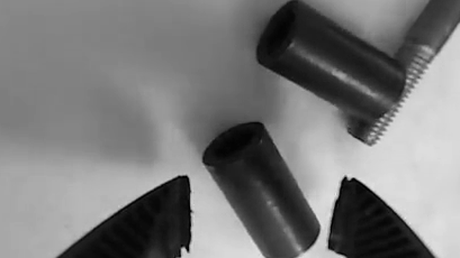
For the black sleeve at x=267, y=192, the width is 1.9 centimetres.
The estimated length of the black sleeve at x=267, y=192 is 4.2 centimetres.
